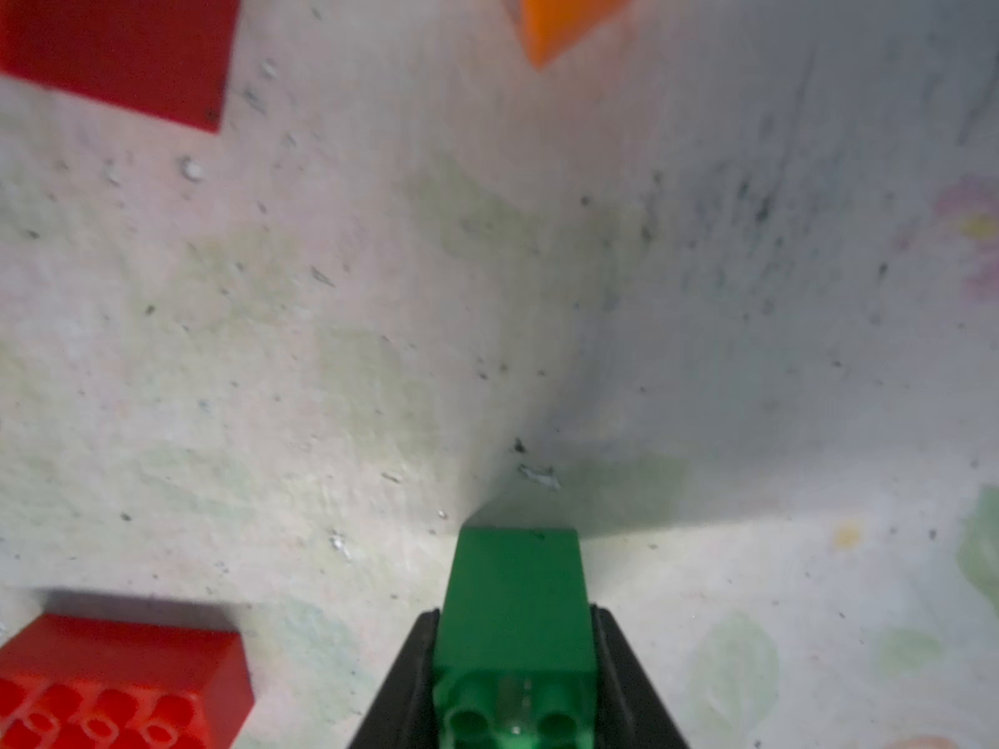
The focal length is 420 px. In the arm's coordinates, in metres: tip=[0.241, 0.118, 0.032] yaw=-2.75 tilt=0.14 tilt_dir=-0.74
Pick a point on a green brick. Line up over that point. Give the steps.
Green brick: pixel (514, 651)
Spot straight below the gripper: (507, 628)
Error right in the picture ≈ 0.001 m
Error up in the picture ≈ 0.011 m (measured parallel to the ground, though from here the point appears below the landing spot)
Picture right, in the arm's axes = (cos(yaw), sin(yaw)) = (cos(-2.75), sin(-2.75)) = (-0.924, -0.382)
Picture up, in the arm's axes = (-sin(yaw), cos(yaw)) = (0.382, -0.924)
Move = error right × picture right + error up × picture up = 0.001 × (-0.924, -0.382) + 0.011 × (0.382, -0.924) = (0.003, -0.011) m
Target = tip + move = (0.241, 0.118) + (0.003, -0.011) = (0.244, 0.107) m
Length of the move = √(0.003² + (-0.011)²) = 0.011 m
Already lined up (within 0.02 m)? 0.011 < 0.02, so yes
